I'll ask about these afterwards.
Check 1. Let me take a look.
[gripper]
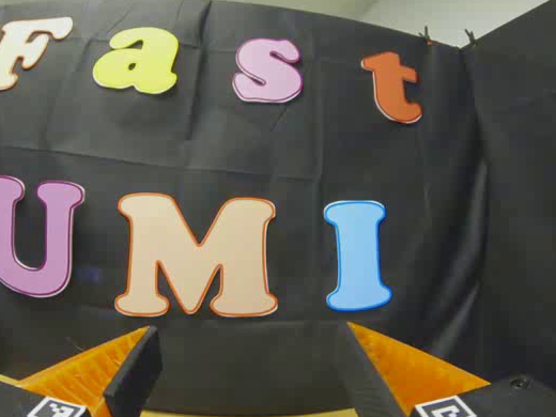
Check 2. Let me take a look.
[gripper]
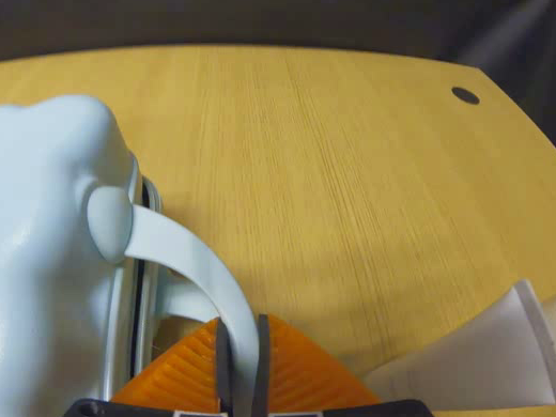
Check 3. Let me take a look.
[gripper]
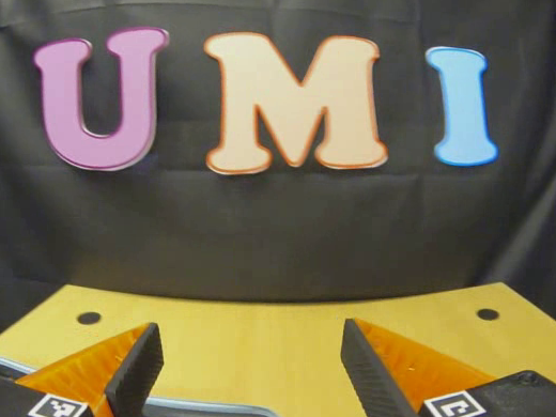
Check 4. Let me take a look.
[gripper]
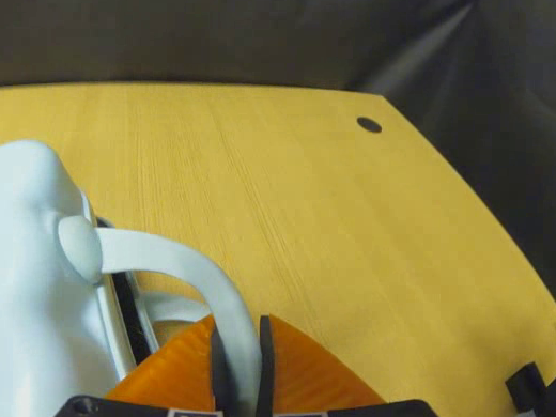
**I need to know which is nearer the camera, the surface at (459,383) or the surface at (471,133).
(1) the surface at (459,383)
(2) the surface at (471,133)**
1

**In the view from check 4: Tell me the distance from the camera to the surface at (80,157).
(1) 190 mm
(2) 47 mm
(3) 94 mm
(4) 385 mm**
4

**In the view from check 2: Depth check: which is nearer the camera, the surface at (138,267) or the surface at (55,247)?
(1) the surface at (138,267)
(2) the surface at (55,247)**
2

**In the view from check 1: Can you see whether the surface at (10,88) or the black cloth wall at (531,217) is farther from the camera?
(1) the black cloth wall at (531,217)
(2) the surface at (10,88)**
1

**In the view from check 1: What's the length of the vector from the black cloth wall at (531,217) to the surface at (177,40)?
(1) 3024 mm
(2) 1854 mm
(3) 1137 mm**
3

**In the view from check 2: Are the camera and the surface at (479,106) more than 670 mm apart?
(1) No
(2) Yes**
1

